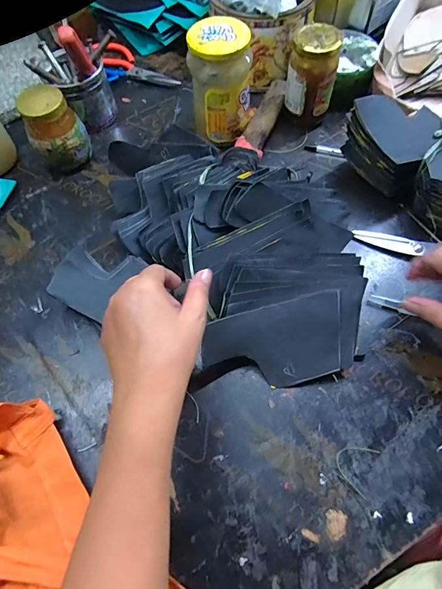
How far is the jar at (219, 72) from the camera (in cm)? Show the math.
Edges: (219, 15), (223, 146)
Real span ~ 16.7 cm
Span in the image = sqrt((223 - 219)**2 + (146 - 15)**2) = 131 px
Focal length ~ 380 px
Distance = focal length * real span / span in the image = 380 * 16.7 / 131 = 48.4 cm
